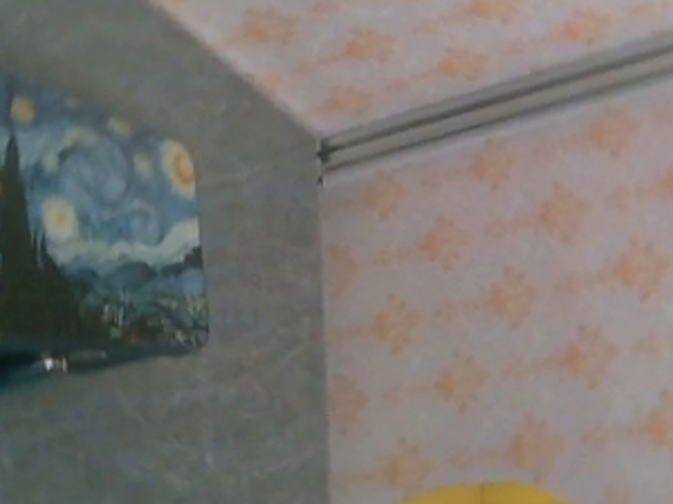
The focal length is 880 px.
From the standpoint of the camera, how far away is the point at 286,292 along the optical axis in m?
0.78

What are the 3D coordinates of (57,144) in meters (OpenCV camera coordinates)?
(-0.136, -0.054, 0.457)

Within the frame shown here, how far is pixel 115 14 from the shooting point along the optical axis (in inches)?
25.58

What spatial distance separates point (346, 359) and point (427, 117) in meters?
0.26

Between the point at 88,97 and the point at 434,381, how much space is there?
414 mm

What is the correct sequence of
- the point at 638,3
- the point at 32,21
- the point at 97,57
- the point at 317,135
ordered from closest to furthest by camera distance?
the point at 32,21
the point at 97,57
the point at 638,3
the point at 317,135

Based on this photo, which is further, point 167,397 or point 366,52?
point 366,52

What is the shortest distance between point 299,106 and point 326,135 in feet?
0.22

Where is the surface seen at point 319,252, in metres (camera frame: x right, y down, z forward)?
(-0.014, -0.001, 0.849)

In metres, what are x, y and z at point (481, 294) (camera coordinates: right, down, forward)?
(0.140, 0.041, 0.845)

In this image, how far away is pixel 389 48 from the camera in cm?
81.4

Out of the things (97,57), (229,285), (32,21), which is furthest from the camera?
(229,285)

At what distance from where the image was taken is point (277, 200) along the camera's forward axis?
79.6 cm

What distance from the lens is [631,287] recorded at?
2.537 ft

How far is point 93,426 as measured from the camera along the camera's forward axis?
0.55 meters

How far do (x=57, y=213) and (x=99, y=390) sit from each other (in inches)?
5.83

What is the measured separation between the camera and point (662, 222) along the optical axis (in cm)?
77.5

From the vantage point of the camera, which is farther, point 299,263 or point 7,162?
point 299,263

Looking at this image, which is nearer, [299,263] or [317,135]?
[299,263]

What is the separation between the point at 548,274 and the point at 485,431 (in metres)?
0.16

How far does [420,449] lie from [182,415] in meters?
0.28

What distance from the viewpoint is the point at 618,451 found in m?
0.74

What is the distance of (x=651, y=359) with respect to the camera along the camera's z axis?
2.443ft
